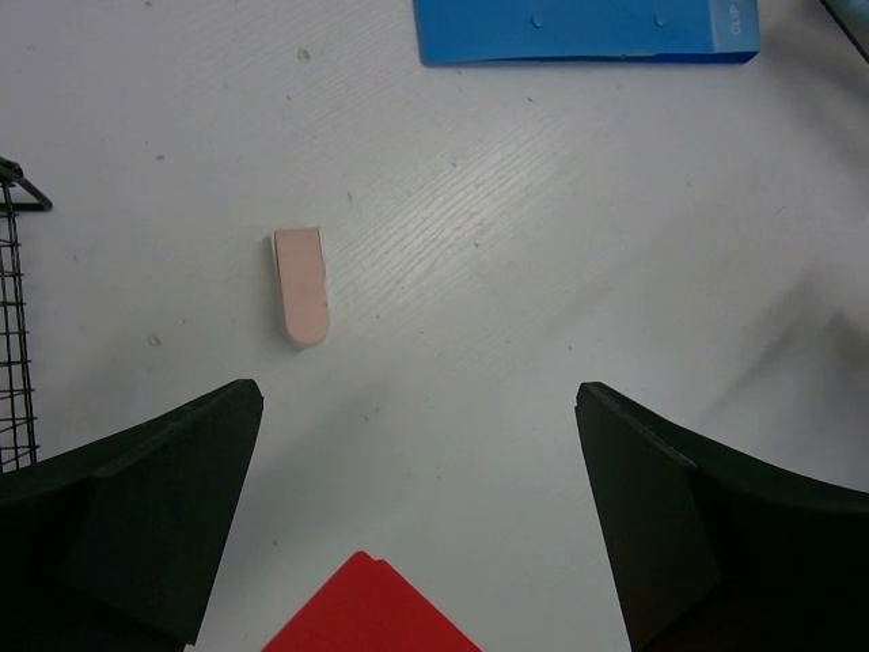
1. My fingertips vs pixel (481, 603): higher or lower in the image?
Higher
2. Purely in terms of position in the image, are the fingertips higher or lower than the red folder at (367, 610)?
Higher
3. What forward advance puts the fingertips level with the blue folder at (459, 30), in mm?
260 mm
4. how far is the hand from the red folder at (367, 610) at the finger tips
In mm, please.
228 mm
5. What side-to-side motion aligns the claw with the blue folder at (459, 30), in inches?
Right: 0.7 in
